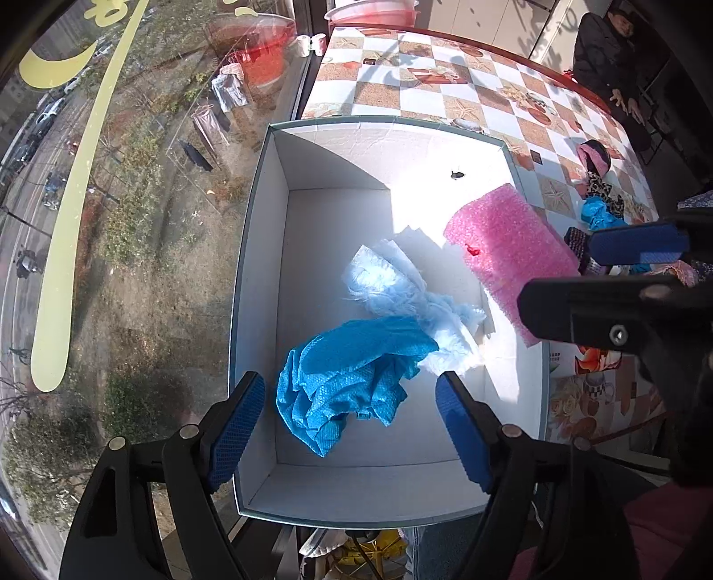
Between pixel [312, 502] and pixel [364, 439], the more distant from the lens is pixel [364, 439].
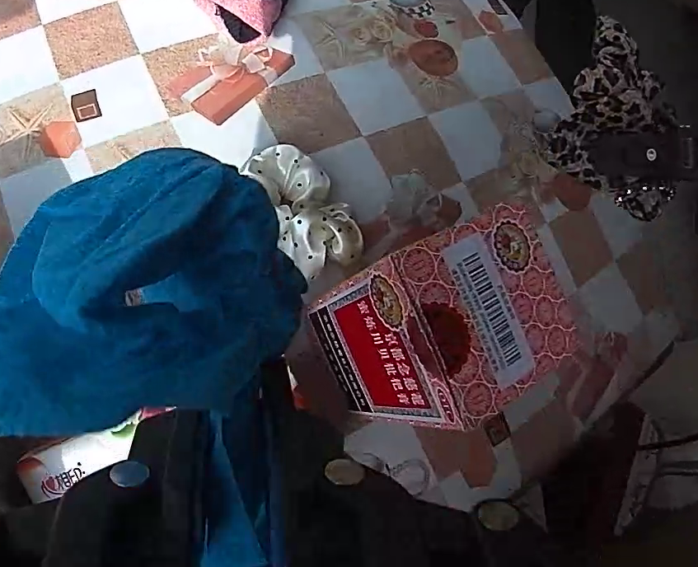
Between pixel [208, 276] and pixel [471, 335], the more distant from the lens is pixel [471, 335].
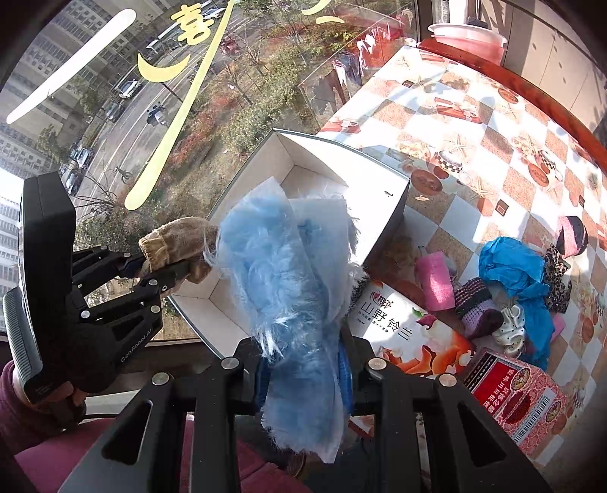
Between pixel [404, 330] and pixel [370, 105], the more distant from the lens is pixel [370, 105].
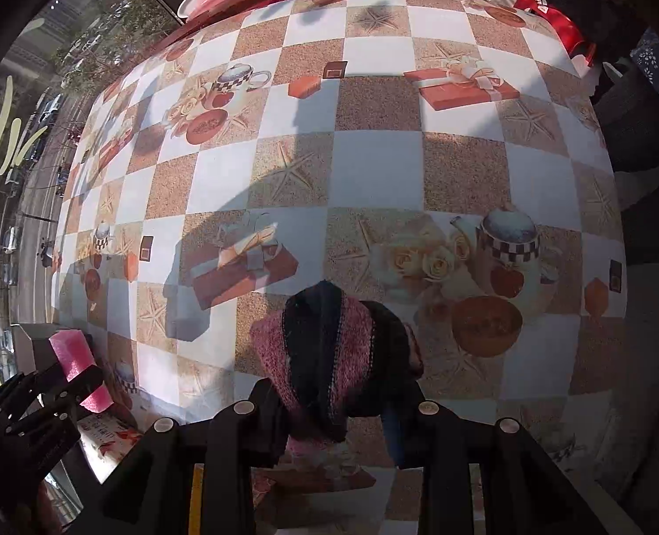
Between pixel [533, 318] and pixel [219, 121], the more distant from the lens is pixel [219, 121].
